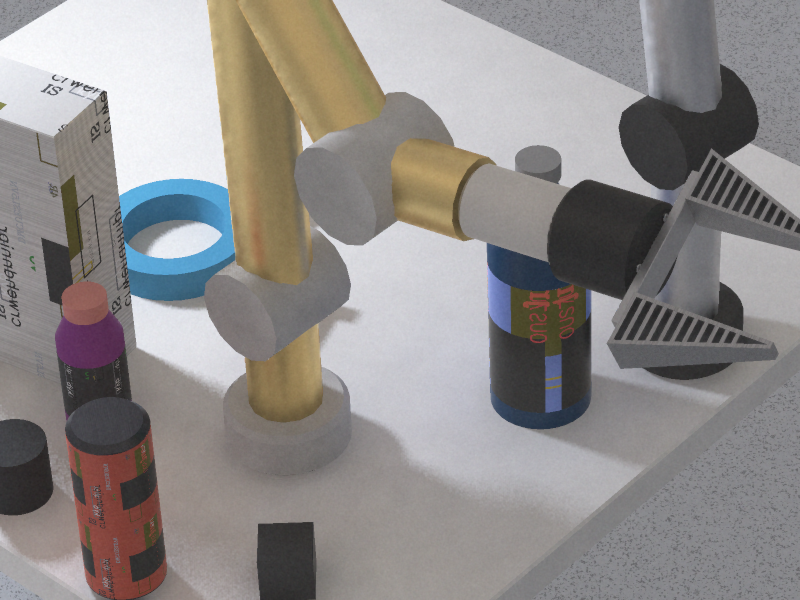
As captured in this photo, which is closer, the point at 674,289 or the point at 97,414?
the point at 97,414

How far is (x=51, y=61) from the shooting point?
2.494 meters

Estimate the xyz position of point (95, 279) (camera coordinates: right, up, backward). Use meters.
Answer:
(-0.207, 0.014, -2.140)

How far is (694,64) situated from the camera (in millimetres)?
2027

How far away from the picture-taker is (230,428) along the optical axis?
2.105 m

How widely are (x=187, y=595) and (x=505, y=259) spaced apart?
300mm

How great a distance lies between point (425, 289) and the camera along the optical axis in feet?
7.401

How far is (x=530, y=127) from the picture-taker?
94.59 inches

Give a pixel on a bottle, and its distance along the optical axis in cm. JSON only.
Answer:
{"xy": [537, 328], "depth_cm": 207.8}

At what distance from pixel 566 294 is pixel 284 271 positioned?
190mm

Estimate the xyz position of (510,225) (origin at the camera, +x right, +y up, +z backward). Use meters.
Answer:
(0.062, 0.042, -1.775)

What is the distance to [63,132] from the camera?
2.047 metres

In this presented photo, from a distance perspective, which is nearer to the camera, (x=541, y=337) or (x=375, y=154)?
(x=375, y=154)

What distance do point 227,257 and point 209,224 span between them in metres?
0.075

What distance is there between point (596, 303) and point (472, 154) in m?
0.447

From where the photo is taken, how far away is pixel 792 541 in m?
2.938

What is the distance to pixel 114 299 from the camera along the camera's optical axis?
2.170 metres

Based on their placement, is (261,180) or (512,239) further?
(261,180)
